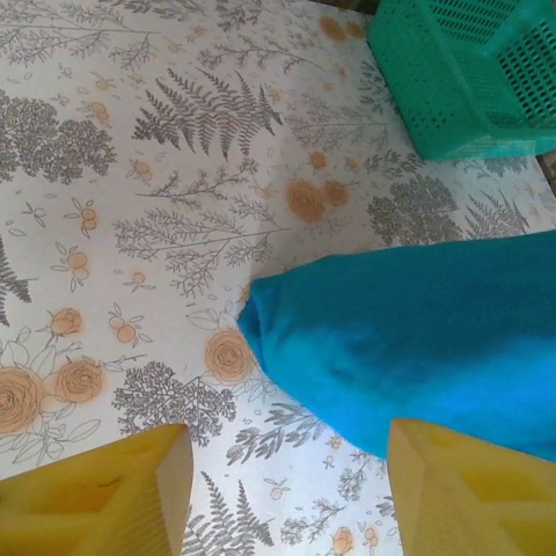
Prompt: Depth of the flowered table cover at <122, 159> from the viewer?
Response: The flowered table cover at <122, 159> sits about 13.9 in away.

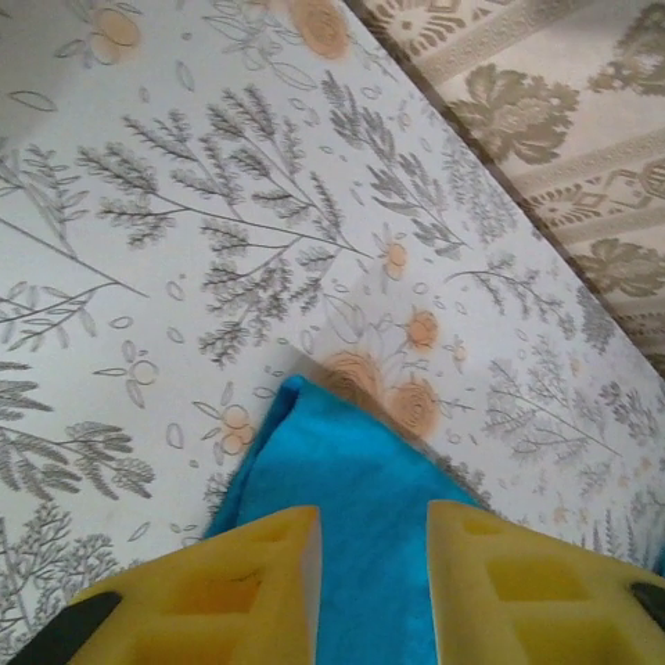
Prompt: Depth of the cloth at <322, 453> from the viewer?
Response: The cloth at <322, 453> sits about 8.5 in away.

